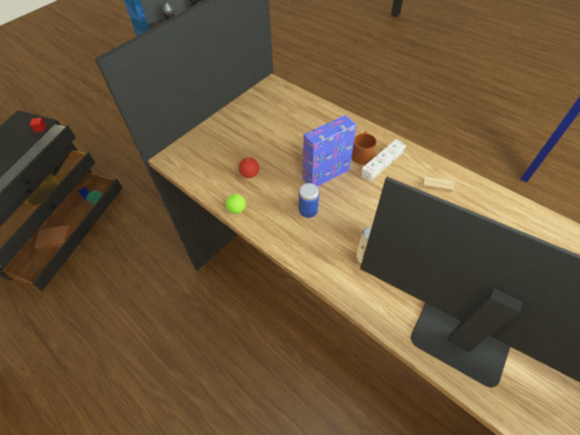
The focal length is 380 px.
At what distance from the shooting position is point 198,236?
1.95 metres

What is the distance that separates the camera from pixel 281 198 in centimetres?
129.0

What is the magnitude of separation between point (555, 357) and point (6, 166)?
7.878 ft

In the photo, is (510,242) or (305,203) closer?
(510,242)

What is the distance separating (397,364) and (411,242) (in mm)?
1215

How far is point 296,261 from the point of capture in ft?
3.77

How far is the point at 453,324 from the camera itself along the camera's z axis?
1023 millimetres

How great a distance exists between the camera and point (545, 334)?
0.81 m

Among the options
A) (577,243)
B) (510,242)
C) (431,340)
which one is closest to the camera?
(510,242)

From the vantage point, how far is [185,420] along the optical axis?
1.69 meters

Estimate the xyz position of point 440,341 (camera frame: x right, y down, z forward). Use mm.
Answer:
(387, 319, 997)

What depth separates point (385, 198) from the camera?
30.48 inches

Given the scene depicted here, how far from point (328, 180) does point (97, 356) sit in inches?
58.09

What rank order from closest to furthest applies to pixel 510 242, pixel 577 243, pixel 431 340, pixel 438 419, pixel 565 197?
pixel 510 242
pixel 431 340
pixel 577 243
pixel 438 419
pixel 565 197

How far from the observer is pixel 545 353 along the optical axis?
0.85 metres

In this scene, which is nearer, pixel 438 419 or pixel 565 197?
pixel 438 419

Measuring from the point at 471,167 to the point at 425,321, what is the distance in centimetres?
183.4

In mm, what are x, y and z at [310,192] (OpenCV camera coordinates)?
(61, -78, 1164)

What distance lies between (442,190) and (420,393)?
100.7cm

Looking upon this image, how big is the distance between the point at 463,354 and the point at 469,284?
259 mm

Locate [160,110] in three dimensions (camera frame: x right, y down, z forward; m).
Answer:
(-0.464, -0.383, 1.334)

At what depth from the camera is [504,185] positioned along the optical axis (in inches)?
96.39

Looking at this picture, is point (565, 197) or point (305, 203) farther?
point (565, 197)
